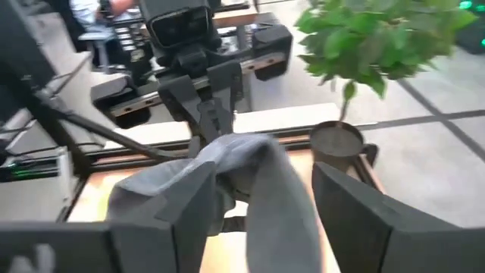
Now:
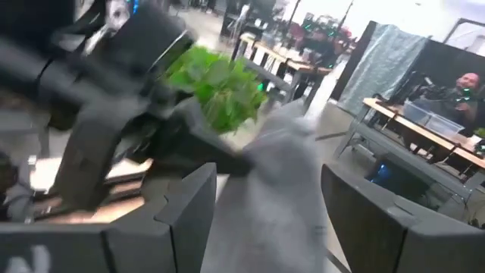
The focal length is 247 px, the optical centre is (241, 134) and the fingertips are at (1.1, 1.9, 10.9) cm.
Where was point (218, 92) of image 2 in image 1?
[388, 21]
